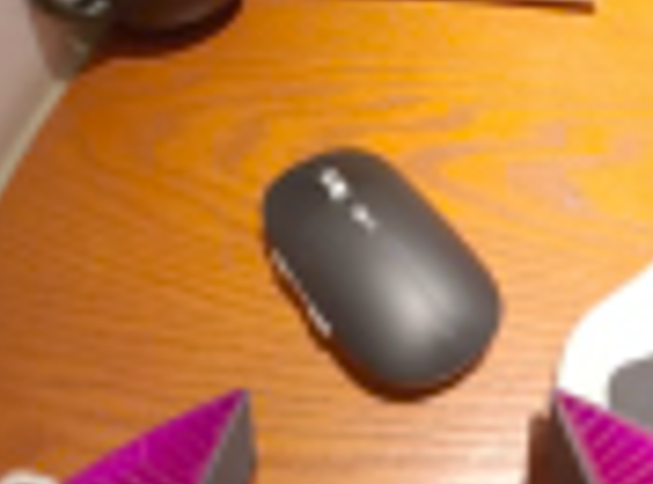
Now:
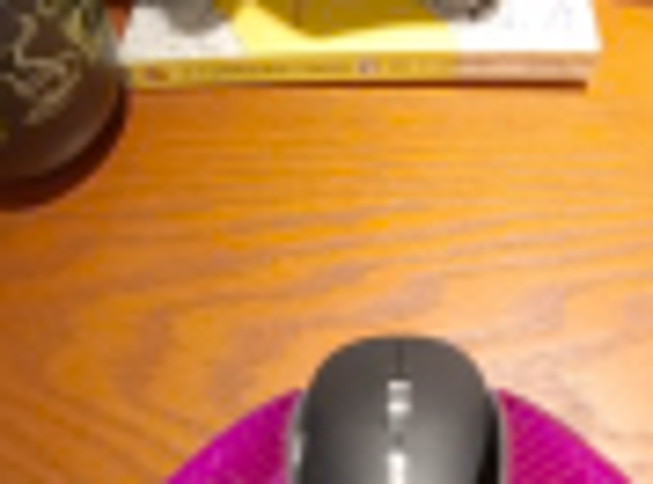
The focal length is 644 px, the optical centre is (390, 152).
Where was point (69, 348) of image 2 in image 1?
[178, 140]
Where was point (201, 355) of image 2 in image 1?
[286, 144]
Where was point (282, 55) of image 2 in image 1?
out of view
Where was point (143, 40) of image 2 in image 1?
out of view
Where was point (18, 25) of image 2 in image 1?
out of view
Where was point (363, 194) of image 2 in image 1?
[419, 58]
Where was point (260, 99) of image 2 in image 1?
[346, 1]
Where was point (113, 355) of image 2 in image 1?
[214, 144]
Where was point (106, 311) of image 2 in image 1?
[212, 117]
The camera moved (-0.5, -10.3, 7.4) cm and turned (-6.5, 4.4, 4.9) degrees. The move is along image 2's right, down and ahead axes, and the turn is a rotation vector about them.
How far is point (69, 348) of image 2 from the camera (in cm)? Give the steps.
Match in image 1: (178, 140)
Lens distortion: too large to triangulate
Depth ≈ 21.2 cm
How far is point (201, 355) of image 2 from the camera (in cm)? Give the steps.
Match in image 1: (286, 144)
Lens distortion: too large to triangulate
Depth ≈ 21.2 cm
